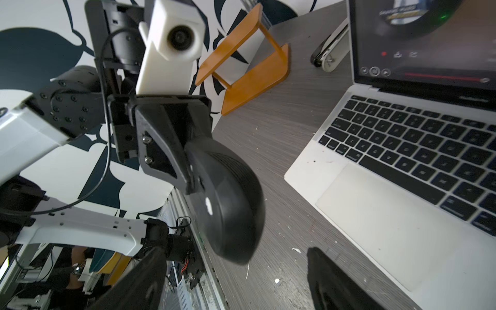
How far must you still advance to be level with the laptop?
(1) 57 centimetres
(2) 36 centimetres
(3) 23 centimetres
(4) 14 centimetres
4
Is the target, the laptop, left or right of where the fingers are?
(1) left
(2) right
2
